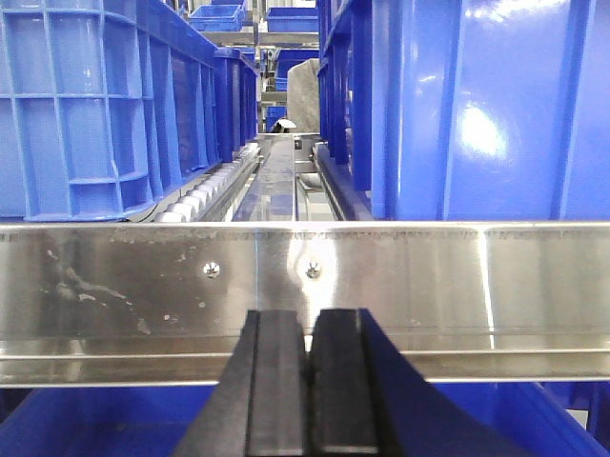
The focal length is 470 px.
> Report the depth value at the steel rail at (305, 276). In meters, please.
Approximately 0.267 m.
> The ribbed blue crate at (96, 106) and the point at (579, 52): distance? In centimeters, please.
Looks like 28.6 cm.
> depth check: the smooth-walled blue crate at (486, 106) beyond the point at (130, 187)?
No
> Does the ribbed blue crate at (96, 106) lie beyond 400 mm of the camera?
No
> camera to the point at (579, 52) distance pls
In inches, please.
That's 10.5 in.
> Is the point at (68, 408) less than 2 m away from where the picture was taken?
Yes
